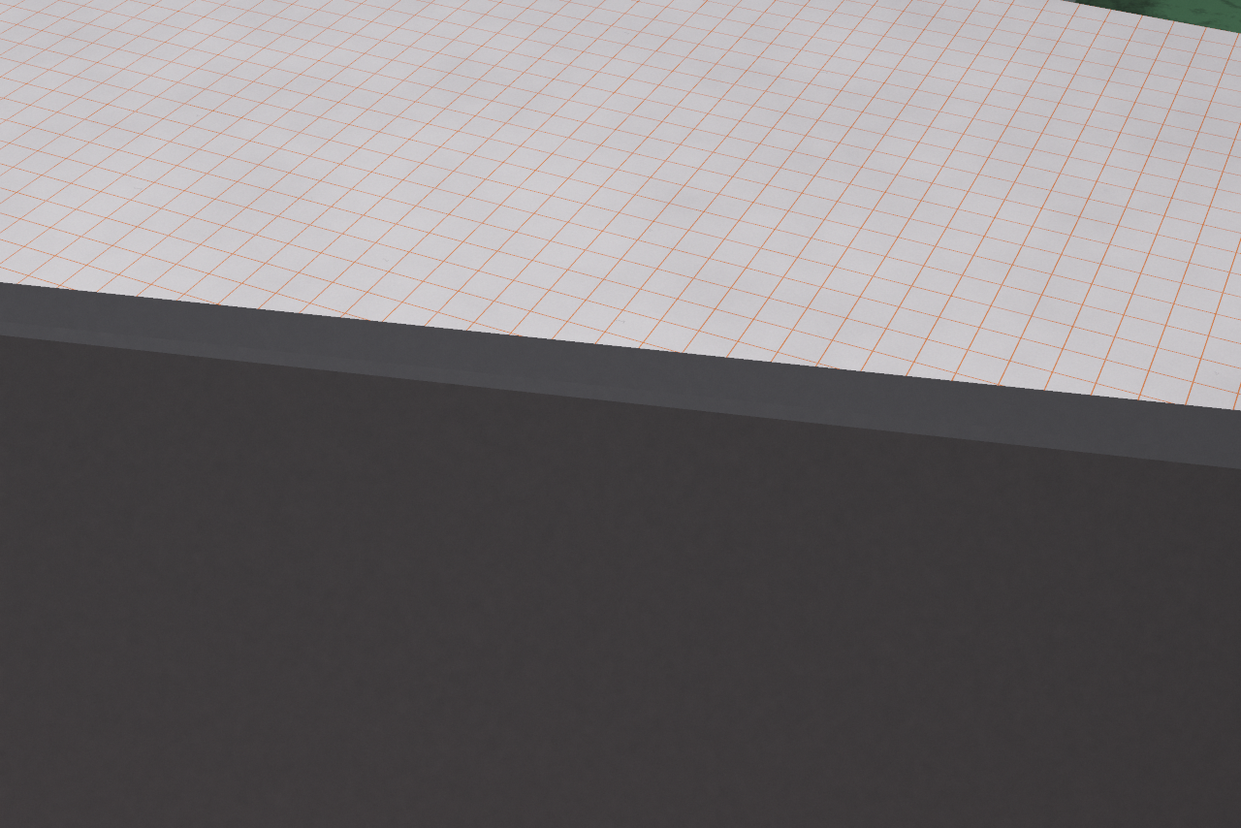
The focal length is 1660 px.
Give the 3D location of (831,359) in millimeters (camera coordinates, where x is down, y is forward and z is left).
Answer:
(-18, 540, -69)

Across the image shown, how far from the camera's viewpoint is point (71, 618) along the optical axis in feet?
0.684

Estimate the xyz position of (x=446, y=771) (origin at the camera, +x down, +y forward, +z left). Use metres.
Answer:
(0.047, 0.219, 0.023)

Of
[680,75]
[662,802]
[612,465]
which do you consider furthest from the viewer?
[680,75]

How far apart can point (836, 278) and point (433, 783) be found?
1.252ft

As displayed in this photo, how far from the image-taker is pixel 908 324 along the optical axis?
55.6 cm

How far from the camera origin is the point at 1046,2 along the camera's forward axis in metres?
0.753

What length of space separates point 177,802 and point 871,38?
56.1cm

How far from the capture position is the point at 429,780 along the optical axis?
22.1 centimetres

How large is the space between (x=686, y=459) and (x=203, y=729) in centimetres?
9.0

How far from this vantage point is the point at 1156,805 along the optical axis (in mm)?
197

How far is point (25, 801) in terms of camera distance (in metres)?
0.245

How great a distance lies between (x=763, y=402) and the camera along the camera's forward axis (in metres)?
0.163

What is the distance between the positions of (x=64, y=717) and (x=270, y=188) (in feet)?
1.382

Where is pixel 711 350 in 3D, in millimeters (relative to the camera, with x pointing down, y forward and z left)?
(-21, 544, -30)

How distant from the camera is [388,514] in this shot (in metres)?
0.183

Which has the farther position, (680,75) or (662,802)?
(680,75)

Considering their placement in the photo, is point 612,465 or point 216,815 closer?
point 612,465

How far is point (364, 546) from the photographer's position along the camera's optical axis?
18.8 cm

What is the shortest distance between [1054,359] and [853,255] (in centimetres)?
8.5

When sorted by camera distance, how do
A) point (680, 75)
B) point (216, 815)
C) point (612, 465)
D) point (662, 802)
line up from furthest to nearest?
point (680, 75)
point (216, 815)
point (662, 802)
point (612, 465)

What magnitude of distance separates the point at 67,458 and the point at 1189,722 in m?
0.129
